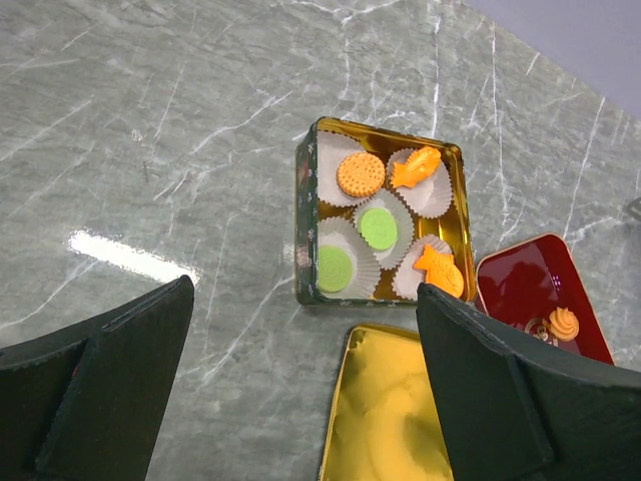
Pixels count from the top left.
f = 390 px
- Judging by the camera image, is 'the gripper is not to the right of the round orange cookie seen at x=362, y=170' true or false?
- true
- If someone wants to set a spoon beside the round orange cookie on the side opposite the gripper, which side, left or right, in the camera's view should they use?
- right
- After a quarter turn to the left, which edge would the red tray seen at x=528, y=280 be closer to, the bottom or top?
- top
